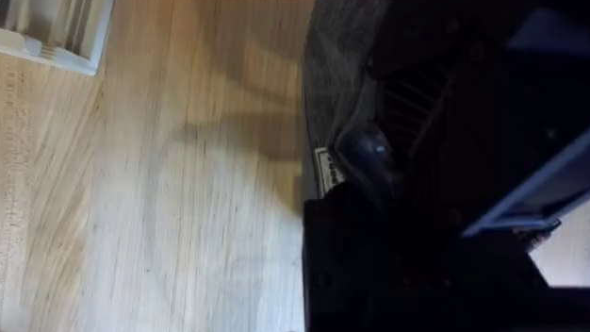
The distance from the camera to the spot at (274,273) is 26 centimeters.
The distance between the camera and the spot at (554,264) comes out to 25 centimeters.
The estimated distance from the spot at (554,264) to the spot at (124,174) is 33 centimeters.
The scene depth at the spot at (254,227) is 26 centimeters.
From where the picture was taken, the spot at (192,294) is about 26 centimeters away.
